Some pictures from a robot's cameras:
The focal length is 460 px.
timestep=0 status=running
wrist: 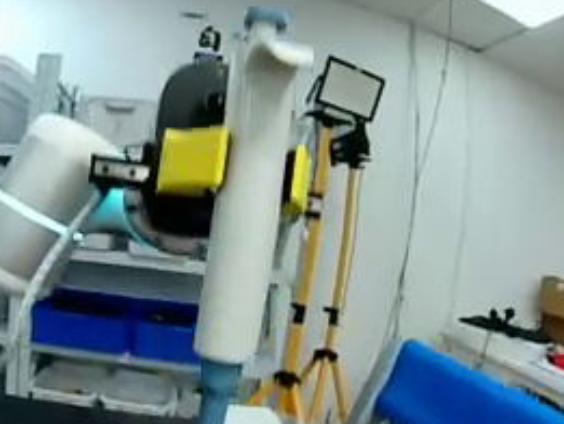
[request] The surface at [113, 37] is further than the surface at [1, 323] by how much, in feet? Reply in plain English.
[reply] Just about 1.9ft.
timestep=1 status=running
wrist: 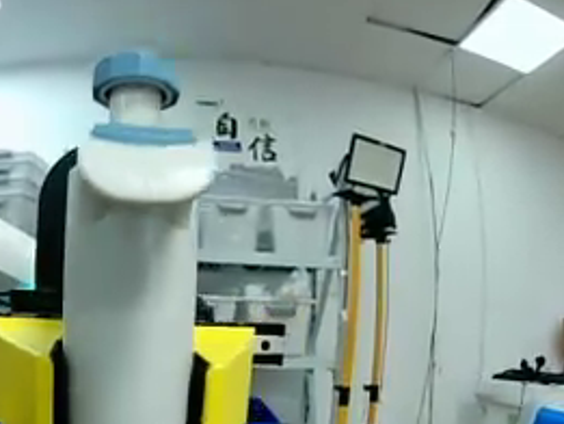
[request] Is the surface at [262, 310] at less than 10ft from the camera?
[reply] Yes.
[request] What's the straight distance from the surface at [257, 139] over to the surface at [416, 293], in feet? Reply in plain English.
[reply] I get 4.2ft.
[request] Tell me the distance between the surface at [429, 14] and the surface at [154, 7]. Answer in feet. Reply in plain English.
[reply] That's roughly 4.7ft.
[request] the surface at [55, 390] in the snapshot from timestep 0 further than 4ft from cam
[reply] Yes.
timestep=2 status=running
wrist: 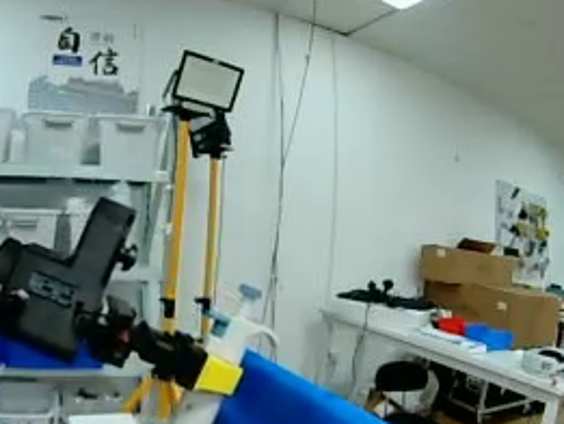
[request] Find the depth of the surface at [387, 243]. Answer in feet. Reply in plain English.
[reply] Maybe 10.8ft.
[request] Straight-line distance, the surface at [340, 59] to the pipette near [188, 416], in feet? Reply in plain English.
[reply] I'd say 10.3ft.
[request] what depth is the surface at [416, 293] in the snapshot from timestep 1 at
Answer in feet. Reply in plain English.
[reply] Approximately 8.6ft.
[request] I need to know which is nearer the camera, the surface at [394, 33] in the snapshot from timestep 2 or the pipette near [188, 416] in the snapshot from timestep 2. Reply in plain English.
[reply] The pipette near [188, 416] in the snapshot from timestep 2 is closer to the camera.
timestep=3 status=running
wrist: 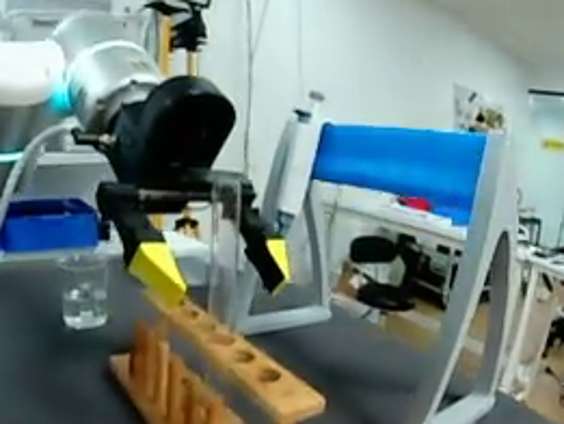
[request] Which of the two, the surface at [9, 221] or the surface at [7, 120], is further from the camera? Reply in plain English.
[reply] Farther: the surface at [9, 221]
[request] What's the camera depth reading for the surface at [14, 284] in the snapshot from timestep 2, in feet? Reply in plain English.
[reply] About 0.8ft from the camera.
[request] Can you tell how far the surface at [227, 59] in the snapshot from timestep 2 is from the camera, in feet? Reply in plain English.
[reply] I'd say 8.8ft.
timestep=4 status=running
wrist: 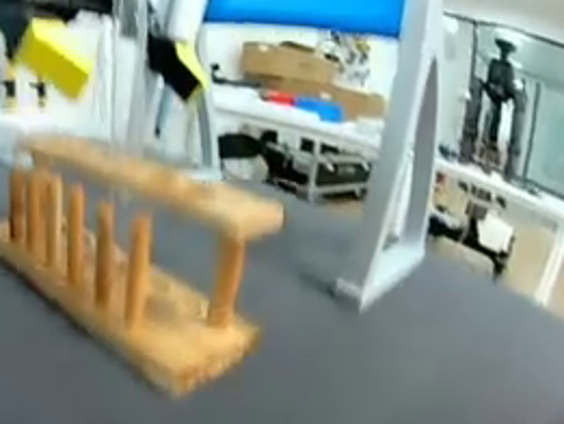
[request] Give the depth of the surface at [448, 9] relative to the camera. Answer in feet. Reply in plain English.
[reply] Around 17.9ft.
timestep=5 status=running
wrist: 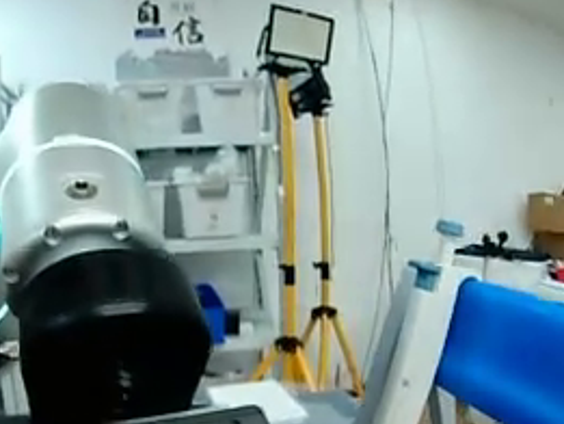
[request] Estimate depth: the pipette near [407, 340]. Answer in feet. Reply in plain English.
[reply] The camera is 0.9ft from the pipette near [407, 340].
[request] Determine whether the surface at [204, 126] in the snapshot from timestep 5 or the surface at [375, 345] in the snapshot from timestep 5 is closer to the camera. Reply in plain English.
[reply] The surface at [204, 126] in the snapshot from timestep 5 is closer to the camera.
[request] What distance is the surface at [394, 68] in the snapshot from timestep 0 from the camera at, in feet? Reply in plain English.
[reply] About 9.1ft.
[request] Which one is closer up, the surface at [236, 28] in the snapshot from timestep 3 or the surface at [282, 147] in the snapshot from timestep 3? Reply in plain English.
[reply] Going with the surface at [282, 147] in the snapshot from timestep 3.
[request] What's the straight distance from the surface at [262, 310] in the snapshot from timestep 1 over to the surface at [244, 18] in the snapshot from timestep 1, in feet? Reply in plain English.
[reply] Somewhere around 5.0ft.
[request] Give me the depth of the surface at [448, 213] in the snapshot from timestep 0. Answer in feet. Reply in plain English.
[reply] Somewhere near 9.3ft.
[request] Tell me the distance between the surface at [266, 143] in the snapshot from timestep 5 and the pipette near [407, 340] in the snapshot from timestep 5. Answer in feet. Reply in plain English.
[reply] My estimate is 5.4ft.
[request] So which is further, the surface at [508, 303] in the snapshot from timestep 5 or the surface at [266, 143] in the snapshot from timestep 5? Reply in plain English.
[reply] It's the surface at [266, 143] in the snapshot from timestep 5.
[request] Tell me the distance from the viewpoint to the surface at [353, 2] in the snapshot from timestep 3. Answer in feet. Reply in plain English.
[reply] Maybe 11.2ft.
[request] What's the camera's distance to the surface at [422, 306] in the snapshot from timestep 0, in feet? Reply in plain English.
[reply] The surface at [422, 306] in the snapshot from timestep 0 sits about 9.0ft away.
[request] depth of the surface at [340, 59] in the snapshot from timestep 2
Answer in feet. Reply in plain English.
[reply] Close to 10.4ft.
